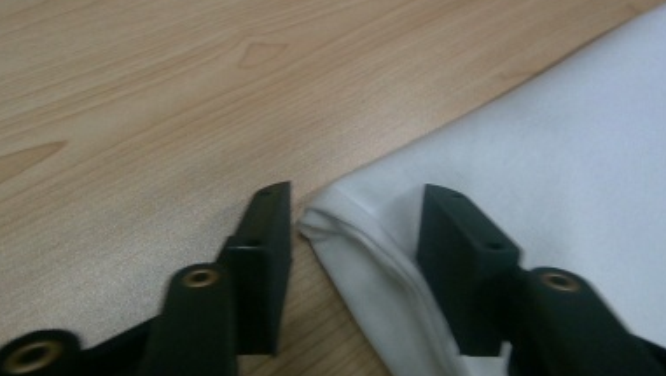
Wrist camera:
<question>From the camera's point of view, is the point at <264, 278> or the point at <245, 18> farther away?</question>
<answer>the point at <245, 18></answer>
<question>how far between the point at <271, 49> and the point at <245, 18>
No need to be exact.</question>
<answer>2 centimeters</answer>
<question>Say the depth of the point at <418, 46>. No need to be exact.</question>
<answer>16 centimeters</answer>
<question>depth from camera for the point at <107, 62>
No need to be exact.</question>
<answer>13 centimeters</answer>
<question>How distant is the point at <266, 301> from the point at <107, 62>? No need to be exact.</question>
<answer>11 centimeters</answer>
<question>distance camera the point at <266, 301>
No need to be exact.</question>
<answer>7 centimeters</answer>
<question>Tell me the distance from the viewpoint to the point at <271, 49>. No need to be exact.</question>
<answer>15 centimeters</answer>
